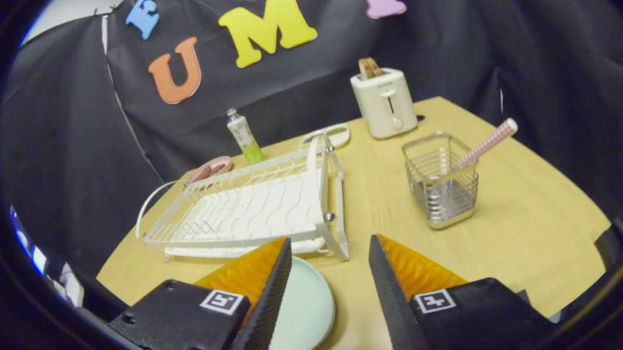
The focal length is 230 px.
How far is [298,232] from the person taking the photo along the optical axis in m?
0.251

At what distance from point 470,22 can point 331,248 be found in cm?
101.2

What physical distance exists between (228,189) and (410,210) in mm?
469

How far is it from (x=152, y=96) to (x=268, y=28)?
689mm

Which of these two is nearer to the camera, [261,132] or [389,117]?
[389,117]

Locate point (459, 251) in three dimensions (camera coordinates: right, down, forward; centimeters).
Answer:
(16.7, 10.9, 20.5)

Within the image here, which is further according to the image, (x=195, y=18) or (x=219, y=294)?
(x=195, y=18)

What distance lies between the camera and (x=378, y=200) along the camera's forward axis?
35.4cm

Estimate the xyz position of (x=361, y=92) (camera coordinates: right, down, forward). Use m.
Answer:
(0.116, -0.223, 0.491)

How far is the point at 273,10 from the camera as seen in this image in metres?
0.610

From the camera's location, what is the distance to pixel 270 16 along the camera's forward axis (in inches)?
24.59

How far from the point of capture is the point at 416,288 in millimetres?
82

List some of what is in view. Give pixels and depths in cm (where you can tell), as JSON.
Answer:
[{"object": "shiny silver wire basket", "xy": [441, 178]}, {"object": "light wood-grain desk", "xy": [530, 223]}, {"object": "white dish rack", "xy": [243, 213], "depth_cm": 46.0}, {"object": "cream toaster", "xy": [384, 102], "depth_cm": 47.5}, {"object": "pink speckled spoon", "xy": [487, 144], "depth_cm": 17.5}, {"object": "pale mint-green plate", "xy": [302, 314], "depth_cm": 20.9}]

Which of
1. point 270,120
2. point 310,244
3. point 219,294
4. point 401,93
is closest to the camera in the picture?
point 219,294

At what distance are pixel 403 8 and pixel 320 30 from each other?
33.5 centimetres

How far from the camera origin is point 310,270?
0.249m

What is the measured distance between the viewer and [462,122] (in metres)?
0.462

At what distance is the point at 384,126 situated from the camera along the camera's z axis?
1.683ft
